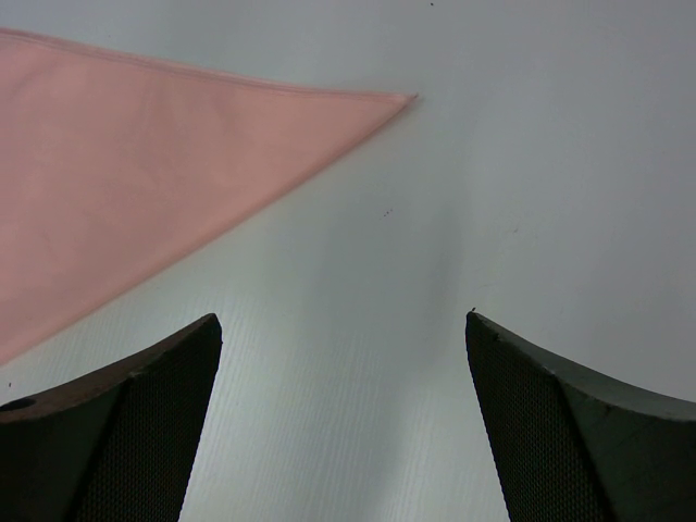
- How far is pixel (532, 241) from me, looking through this camera?
Options: 3 inches | 13 inches | 1 inch | 6 inches
- 13 inches
- How far is pixel (111, 417) from me, looking through this camera?
Options: 3 inches | 7 inches
- 3 inches
- How far is pixel (668, 193) from me, looking through this camera?
Options: 13 inches | 8 inches
- 13 inches
